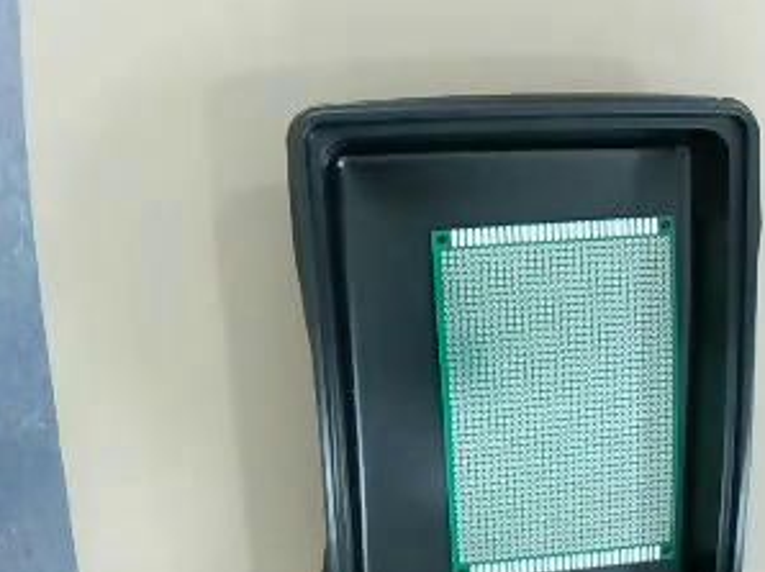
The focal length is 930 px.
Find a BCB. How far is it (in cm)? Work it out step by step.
Pixel: (558, 401)
Edges: (441, 407), (680, 392)
Size in pixels = √((680 - 441)² + (407 - 392)²) = 239 px
Actual size ≈ 8.1 cm
Distance from the camera = focal length × actual size / size in pixels = 930 × 8.1 / 239 = 31.5 cm
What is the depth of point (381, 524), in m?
0.31
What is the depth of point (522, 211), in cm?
28.0
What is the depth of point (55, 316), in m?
0.29
